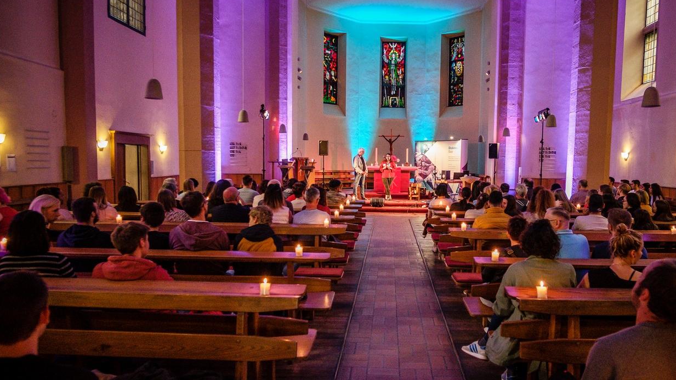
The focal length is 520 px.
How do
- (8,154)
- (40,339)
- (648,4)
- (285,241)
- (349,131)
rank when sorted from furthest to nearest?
(349,131) → (648,4) → (8,154) → (285,241) → (40,339)

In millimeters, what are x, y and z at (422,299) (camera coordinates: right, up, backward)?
(929, -1194, -5542)

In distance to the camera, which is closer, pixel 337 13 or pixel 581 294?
pixel 581 294

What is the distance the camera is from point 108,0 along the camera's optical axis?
35.7 ft

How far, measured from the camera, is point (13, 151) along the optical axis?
858 centimetres

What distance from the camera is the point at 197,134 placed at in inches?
410

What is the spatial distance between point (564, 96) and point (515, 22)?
299 centimetres

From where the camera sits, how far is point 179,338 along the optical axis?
8.11 feet

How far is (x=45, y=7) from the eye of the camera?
9.28 m

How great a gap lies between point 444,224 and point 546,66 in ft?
39.2

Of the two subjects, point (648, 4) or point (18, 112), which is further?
point (648, 4)

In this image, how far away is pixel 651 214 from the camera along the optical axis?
729cm

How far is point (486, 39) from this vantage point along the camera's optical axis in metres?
19.4

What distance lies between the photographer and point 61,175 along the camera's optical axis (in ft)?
31.8

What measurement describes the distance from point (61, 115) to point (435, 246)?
7082 millimetres

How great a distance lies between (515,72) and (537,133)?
7.17 feet

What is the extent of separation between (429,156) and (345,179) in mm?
3688

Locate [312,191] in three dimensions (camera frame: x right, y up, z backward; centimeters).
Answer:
(-30, -1, -624)

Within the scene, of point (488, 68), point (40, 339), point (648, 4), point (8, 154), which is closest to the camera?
point (40, 339)

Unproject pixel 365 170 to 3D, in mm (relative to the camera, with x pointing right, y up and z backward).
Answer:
(898, 631, -16560)

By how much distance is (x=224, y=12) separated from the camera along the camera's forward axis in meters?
17.4

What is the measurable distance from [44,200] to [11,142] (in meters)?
4.41

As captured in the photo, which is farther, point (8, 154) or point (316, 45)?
point (316, 45)
